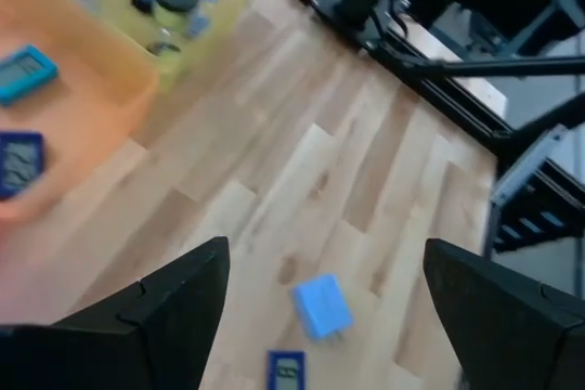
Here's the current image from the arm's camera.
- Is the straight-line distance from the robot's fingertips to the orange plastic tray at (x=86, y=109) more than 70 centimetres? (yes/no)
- no
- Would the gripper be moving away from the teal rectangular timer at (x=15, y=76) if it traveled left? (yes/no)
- no
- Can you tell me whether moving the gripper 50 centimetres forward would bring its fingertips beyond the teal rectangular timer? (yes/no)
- yes
